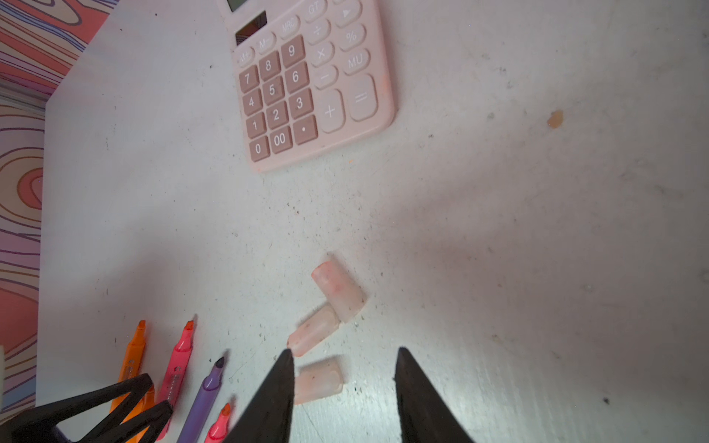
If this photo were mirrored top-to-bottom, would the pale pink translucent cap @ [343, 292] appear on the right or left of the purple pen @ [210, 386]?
Right.
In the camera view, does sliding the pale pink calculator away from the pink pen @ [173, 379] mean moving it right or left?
Right.
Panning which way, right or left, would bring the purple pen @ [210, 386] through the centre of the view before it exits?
Left.
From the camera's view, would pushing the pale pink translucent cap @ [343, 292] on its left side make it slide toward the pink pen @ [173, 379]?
No.
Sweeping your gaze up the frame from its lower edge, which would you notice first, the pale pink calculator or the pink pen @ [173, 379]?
The pink pen.
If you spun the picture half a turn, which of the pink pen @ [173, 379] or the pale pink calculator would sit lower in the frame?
The pale pink calculator.
